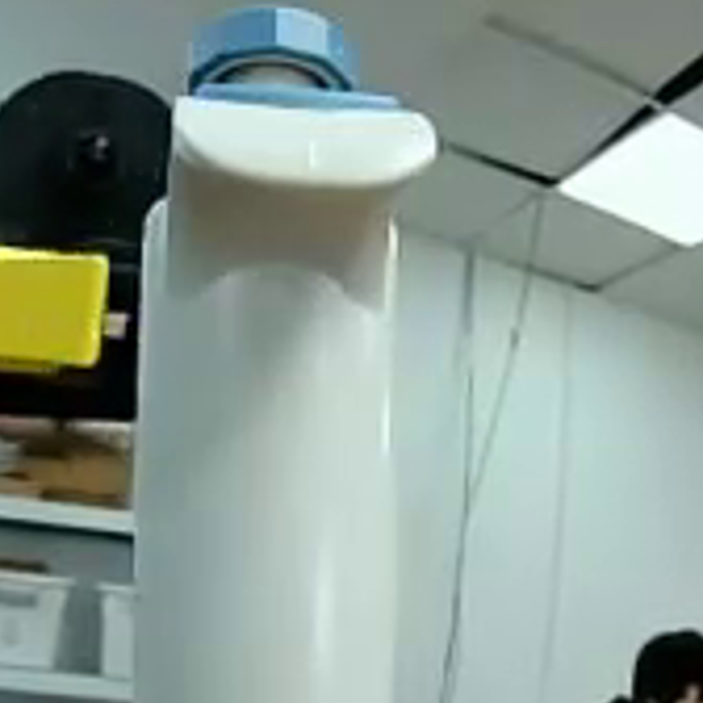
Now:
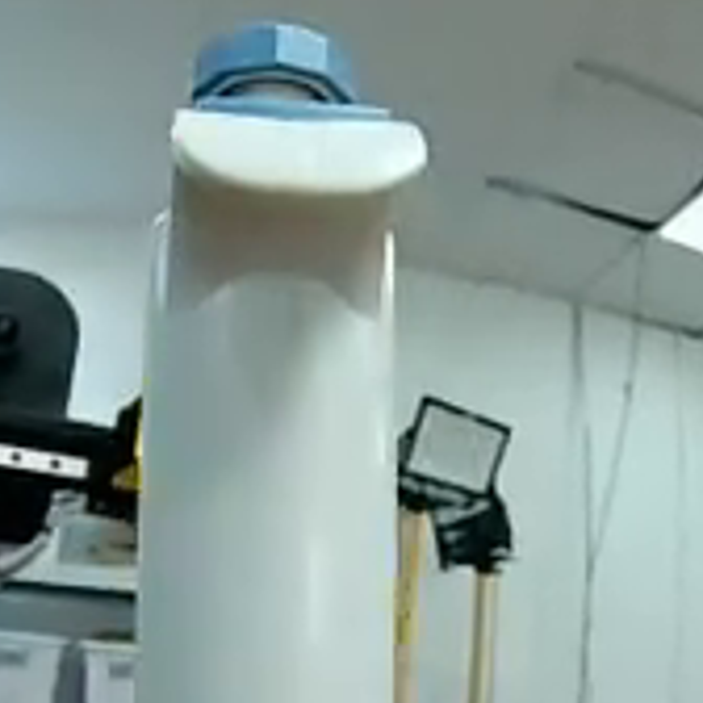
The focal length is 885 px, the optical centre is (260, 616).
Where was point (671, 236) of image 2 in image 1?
[570, 192]
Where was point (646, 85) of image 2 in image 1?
[554, 45]
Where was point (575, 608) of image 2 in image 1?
[449, 547]
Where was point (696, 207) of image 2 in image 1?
[597, 165]
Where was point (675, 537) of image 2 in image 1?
[554, 485]
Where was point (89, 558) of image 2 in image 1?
out of view
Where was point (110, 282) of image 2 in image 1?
hidden
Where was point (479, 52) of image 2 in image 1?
[388, 2]
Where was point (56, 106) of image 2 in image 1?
out of view
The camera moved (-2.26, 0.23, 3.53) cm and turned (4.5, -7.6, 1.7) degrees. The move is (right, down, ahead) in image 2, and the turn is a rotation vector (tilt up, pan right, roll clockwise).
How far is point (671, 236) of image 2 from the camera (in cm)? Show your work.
In image 1: (570, 192)
Lens distortion: too large to triangulate
Depth ~ 240.4 cm
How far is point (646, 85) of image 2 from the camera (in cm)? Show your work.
In image 1: (554, 45)
Lens distortion: too large to triangulate
Depth ~ 176.3 cm
